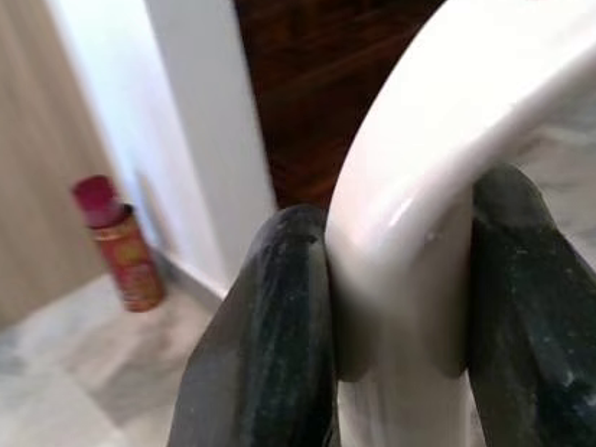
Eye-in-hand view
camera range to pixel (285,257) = 7.0 cm.
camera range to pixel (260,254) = 7.3 cm.
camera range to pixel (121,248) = 120.8 cm.
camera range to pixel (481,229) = 7.2 cm.
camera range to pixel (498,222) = 7.2 cm.
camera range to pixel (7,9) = 111.1 cm.
